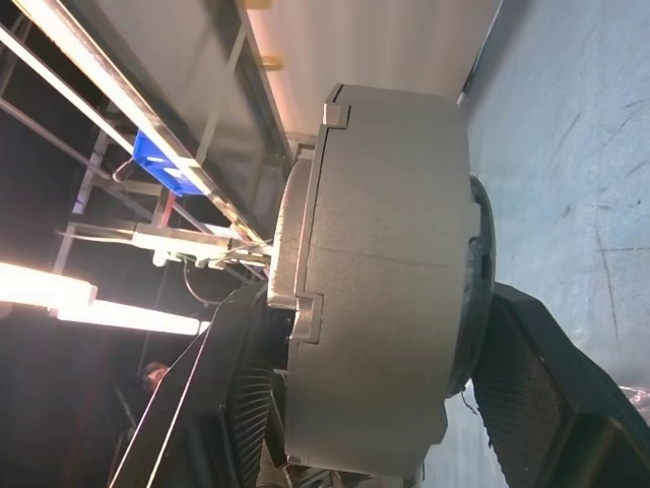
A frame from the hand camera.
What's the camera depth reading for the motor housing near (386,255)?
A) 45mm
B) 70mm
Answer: B)
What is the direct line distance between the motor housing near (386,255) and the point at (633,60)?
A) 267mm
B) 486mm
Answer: A)
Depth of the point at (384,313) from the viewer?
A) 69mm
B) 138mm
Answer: A)
